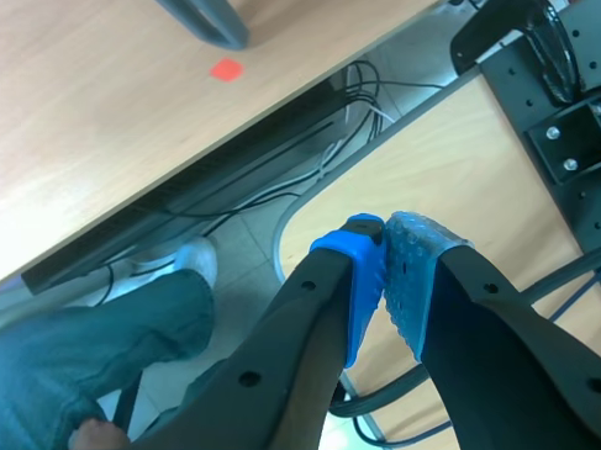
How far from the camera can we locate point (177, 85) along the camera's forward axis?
1.462ft

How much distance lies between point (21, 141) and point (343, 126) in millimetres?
462

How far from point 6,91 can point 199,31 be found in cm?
21.1

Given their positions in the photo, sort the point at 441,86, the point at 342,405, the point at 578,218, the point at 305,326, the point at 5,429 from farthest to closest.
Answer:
the point at 441,86 > the point at 5,429 > the point at 342,405 > the point at 578,218 > the point at 305,326

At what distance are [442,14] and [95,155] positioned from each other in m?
0.88

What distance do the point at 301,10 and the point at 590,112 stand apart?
10.16 inches

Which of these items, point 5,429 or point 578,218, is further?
point 5,429

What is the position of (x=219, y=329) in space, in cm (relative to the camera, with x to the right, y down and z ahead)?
(-20.0, 26.0, 122.6)

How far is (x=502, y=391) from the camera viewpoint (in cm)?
7.8

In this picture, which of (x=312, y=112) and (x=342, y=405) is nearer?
(x=342, y=405)

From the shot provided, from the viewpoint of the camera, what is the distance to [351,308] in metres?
0.11

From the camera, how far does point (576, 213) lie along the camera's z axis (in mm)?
398

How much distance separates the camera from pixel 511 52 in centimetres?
38.9

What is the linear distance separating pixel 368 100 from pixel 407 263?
31.51 inches

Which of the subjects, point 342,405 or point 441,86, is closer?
point 342,405

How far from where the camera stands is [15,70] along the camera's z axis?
1.512 ft

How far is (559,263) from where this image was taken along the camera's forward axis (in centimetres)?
41.1

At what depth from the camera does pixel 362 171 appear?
42.2cm

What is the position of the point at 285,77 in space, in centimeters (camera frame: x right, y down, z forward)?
(-1.3, -13.2, 43.3)

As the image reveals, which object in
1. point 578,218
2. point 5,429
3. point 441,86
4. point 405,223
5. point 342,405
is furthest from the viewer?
point 441,86

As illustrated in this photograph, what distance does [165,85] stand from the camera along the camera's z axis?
1.465 ft

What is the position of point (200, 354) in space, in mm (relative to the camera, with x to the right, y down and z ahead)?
(-248, 324, 1239)

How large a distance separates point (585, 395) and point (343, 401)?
40.2cm
